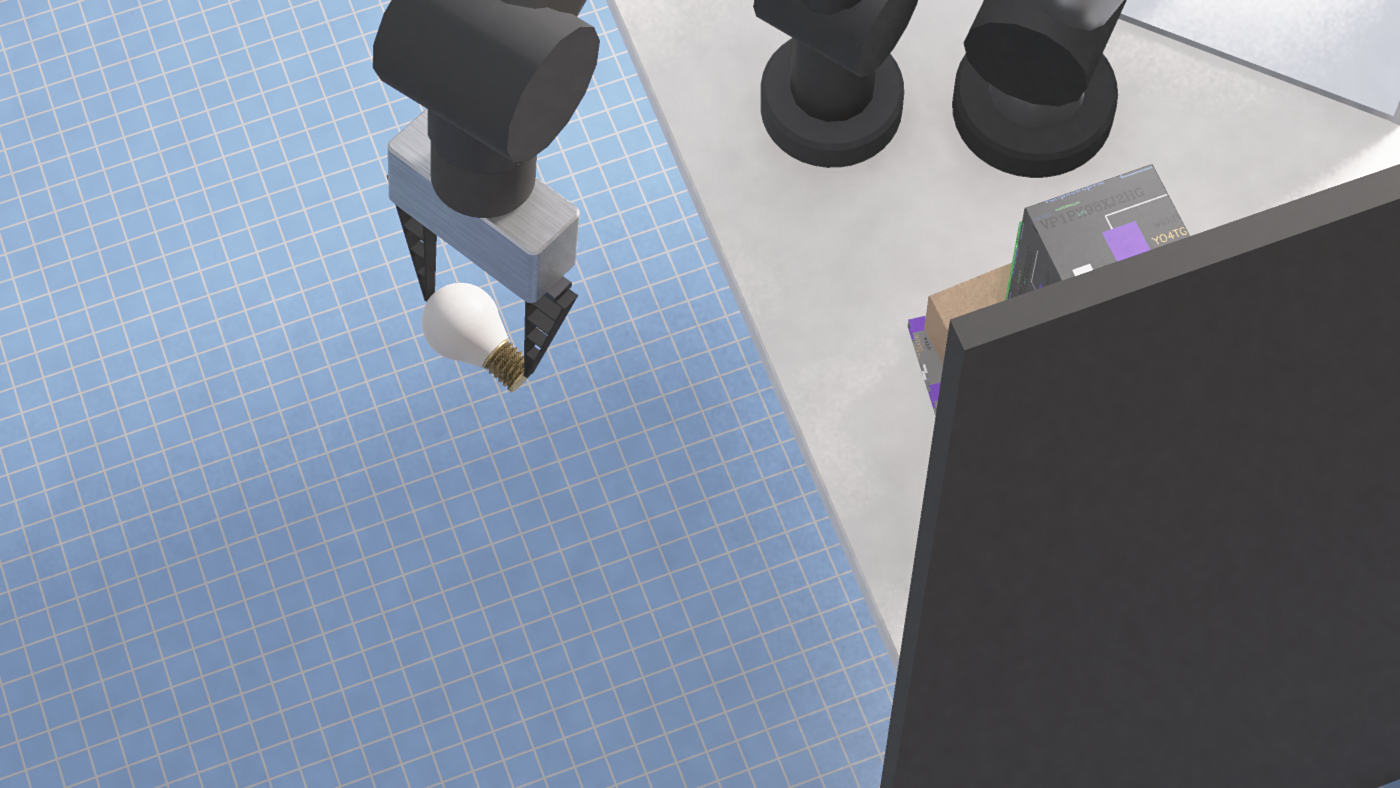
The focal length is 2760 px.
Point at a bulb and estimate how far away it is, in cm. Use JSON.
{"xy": [472, 332], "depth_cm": 180.8}
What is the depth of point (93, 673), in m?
2.936
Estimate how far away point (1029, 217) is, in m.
1.915
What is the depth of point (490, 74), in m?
1.519
